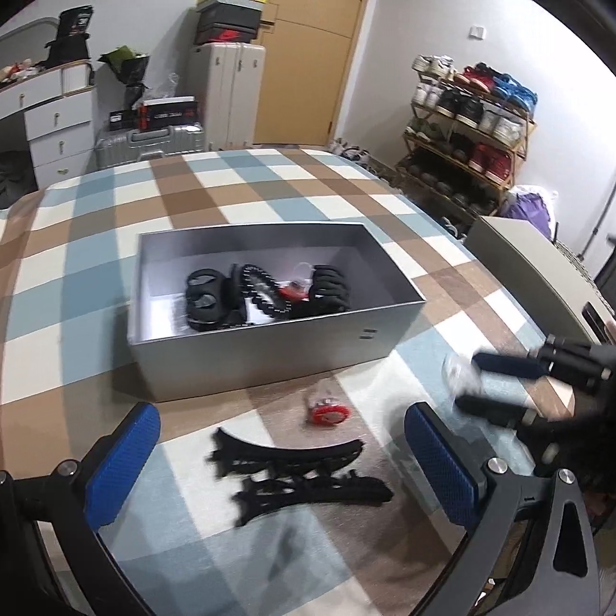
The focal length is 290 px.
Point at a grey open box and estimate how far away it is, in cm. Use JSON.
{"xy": [263, 351], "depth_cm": 16.3}
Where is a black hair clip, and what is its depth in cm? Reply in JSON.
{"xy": [296, 468], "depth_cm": 15.6}
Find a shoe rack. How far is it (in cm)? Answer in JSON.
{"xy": [466, 128], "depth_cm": 99.0}
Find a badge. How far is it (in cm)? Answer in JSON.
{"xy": [459, 375], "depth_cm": 15.9}
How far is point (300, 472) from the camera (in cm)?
15.6
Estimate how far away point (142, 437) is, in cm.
8.9
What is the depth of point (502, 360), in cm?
15.6
